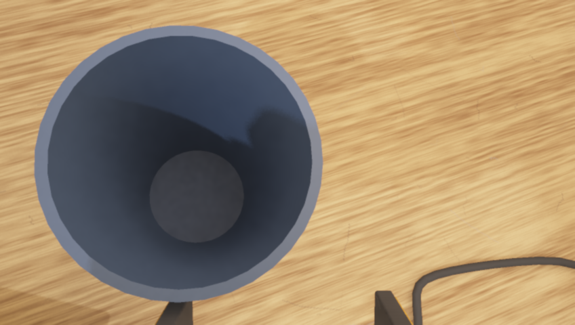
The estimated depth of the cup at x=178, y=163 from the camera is 21.7 centimeters.
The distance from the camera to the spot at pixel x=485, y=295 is 23.6 centimeters.
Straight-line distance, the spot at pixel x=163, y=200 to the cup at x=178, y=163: 1.9 centimeters.
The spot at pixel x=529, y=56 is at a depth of 26.7 centimeters.
